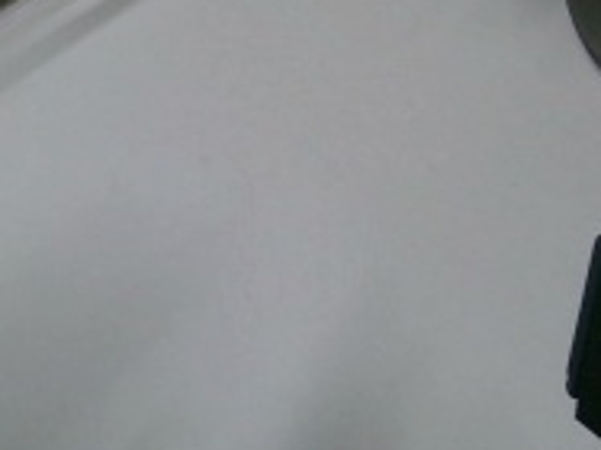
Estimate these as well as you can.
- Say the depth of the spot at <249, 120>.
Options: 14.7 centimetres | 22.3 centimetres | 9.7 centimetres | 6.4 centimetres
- 22.3 centimetres
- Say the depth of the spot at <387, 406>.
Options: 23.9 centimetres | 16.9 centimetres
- 16.9 centimetres
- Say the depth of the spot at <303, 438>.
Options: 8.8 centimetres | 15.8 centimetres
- 15.8 centimetres
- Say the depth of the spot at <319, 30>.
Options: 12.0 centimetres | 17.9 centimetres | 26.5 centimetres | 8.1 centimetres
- 26.5 centimetres
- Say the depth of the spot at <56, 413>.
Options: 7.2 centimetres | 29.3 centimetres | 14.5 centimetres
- 14.5 centimetres
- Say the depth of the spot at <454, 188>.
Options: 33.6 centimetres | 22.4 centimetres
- 22.4 centimetres
